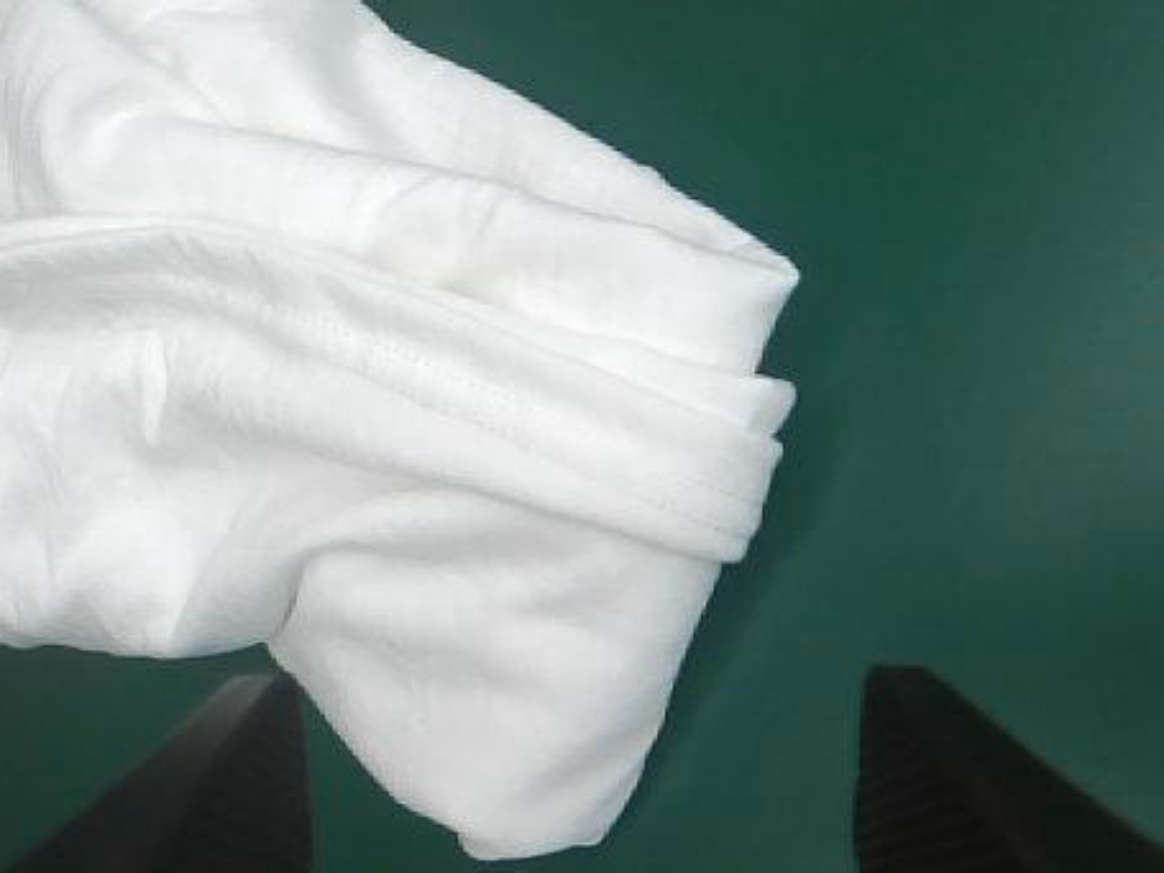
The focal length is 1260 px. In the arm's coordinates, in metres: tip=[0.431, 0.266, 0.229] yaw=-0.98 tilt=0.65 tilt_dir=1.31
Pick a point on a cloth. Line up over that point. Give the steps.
Cloth: pixel (326, 359)
Where the gripper would land: (880, 668)
Gap right in the image ≈ -0.091 m
Gap up in the image ≈ 0.057 m
Image right, in the arm's axes = (cos(yaw), sin(yaw)) = (cos(-0.98), sin(-0.98)) = (0.557, -0.830)
Image up, in the arm's axes = (-sin(yaw), cos(yaw)) = (0.830, 0.557)
Move = gap right × image right + gap up × image up = -0.091 × (0.557, -0.830) + 0.057 × (0.830, 0.557) = (-0.003, 0.107) m
Goal = tip + move = (0.431, 0.266) + (-0.003, 0.107) = (0.428, 0.373) m
Length of the move = √((-0.003)² + 0.107²) = 0.107 m
Already lined up (within 0.02 m)? 0.107 ≥ 0.02, so no
